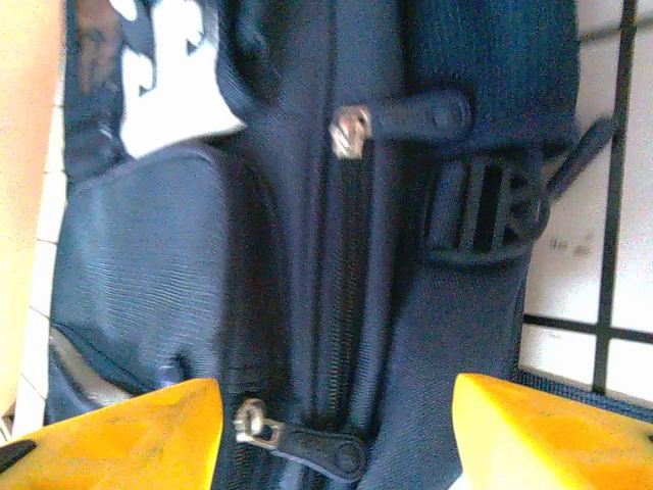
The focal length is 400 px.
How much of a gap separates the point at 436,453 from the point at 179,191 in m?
0.128

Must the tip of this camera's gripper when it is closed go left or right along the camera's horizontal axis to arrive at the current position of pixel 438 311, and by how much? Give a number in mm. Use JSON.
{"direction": "right", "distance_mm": 33}

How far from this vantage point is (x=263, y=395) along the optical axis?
0.130m

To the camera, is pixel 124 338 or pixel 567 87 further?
pixel 124 338

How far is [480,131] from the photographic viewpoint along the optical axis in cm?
12.0

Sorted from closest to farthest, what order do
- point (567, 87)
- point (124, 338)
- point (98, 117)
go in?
1. point (567, 87)
2. point (124, 338)
3. point (98, 117)

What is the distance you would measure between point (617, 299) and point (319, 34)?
0.417 feet

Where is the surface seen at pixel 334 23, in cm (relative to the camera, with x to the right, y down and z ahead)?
(0.2, -7.0, 12.5)

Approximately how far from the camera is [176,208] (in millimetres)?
153

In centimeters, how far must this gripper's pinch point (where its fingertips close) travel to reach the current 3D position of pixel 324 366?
3.7

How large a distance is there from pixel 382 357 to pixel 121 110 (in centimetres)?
19.2

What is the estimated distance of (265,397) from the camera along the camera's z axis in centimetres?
13.0

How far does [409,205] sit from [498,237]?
0.029m

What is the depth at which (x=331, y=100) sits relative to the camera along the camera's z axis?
125mm

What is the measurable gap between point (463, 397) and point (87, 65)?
30.8cm

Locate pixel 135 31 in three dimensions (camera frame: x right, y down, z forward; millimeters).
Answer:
(-92, -105, 192)

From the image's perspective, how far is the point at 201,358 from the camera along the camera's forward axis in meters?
0.134

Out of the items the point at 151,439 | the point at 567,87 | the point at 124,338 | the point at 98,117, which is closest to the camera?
the point at 151,439

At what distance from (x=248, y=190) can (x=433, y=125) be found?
0.204 ft

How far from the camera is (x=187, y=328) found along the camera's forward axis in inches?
5.61

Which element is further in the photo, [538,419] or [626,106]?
[626,106]

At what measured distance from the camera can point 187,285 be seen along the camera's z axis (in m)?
0.144

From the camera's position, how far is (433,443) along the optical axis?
128 mm

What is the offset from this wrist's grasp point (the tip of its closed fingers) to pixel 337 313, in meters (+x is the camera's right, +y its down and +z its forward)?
(0.001, -0.014, 0.035)

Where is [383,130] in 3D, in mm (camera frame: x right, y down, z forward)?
(17, -36, 121)

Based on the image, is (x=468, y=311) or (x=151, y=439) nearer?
(x=151, y=439)

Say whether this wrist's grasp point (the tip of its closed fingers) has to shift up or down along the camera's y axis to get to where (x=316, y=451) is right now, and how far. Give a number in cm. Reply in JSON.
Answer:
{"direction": "down", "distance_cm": 2.8}
